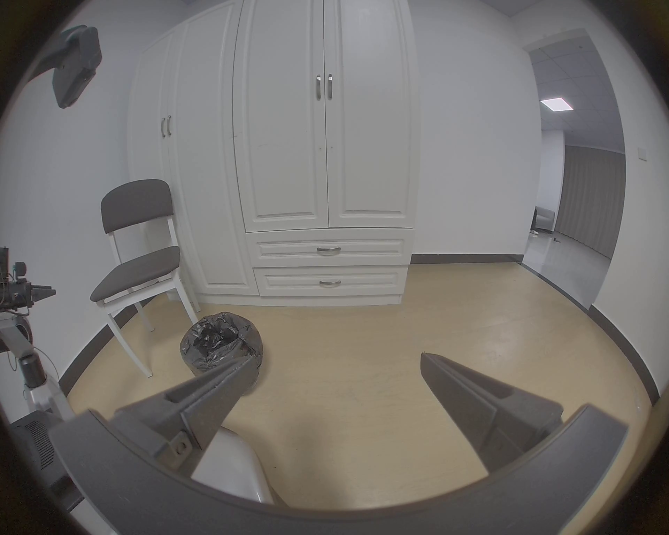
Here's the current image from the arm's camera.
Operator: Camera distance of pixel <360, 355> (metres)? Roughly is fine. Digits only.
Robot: 0.71
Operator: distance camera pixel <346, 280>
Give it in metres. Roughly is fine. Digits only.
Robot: 0.92
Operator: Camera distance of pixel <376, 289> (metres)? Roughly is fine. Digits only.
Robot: 0.94
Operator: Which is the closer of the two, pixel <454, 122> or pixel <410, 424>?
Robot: pixel <410, 424>
